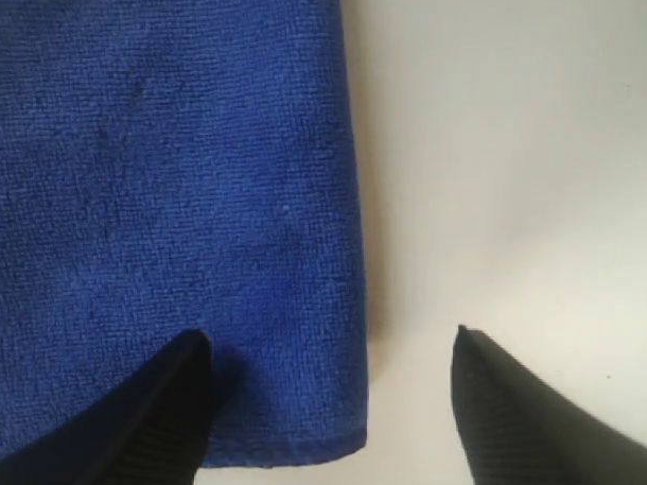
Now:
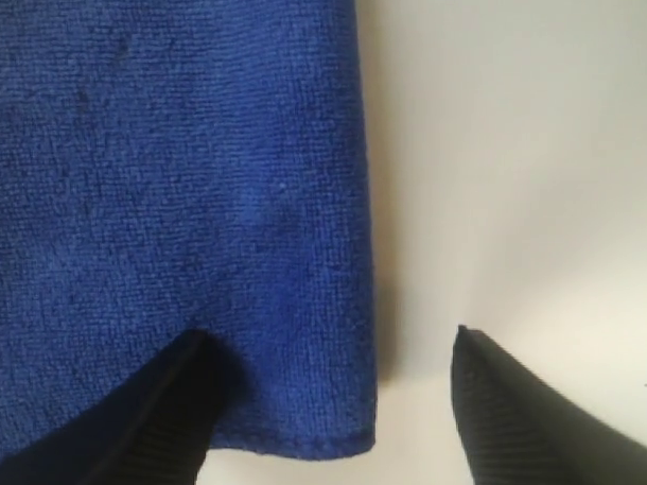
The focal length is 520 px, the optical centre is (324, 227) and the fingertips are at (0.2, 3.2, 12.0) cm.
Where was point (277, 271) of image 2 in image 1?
[277, 287]
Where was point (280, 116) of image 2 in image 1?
[284, 146]
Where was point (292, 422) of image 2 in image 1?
[303, 431]
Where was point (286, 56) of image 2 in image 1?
[289, 95]
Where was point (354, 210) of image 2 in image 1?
[352, 227]
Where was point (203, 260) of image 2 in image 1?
[209, 277]
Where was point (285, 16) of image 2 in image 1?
[287, 61]
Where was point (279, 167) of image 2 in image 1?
[283, 191]
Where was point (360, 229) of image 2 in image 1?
[357, 243]
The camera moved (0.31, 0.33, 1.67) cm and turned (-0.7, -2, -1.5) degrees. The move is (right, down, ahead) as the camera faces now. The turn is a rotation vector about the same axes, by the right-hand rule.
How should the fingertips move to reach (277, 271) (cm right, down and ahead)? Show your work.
Same point in image 1: (277, 287)
Lens distortion: small
Corrected for the turn = (277, 287) rotated by (0.7, 2, 1.5) degrees = (294, 279)
Parallax in x = 294 - 277 = 17 px
Pixels from centre = 294 - 324 = -30 px
Depth = (focal length × move right - pixels from centre × move ahead) / parallax = (520 × 0.31 - (-30) × 1.67) / 17 = (161.2 - (-50.1)) / 17 = 211.3 / 17 = 12.4 cm
Right of the camera = (x - centre x) × depth / focal length = (277 - 324) × 12.4 / 520 = -1.1 cm
Down from the camera = (y - centre y) × depth / focal length = (271 - 227) × 12.4 / 520 = 1.0 cm
From the fingertips = (right, down, depth) - fingertips = (-1.1, 1.0, 12.4) - (0.2, 3.2, 12.0) = (-1.3, -2.2, 0.4) cm
Is that point where the fingertips would close? no
